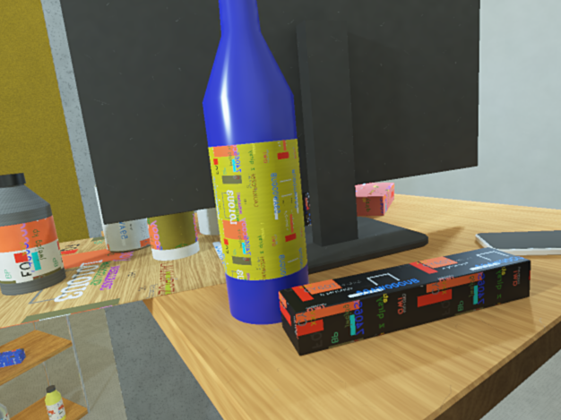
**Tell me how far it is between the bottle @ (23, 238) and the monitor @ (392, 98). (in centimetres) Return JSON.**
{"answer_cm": 49.7}

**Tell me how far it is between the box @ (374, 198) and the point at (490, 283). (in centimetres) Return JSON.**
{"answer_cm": 35.7}

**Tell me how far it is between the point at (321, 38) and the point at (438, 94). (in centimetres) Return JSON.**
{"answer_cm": 21.5}

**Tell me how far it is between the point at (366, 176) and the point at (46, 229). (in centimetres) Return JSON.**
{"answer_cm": 41.5}

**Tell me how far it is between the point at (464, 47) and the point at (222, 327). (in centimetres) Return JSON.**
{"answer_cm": 51.9}

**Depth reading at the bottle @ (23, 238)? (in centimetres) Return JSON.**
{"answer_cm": 41.7}

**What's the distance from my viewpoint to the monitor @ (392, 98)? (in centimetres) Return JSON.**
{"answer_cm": 50.1}

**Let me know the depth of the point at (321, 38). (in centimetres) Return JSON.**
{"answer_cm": 42.2}

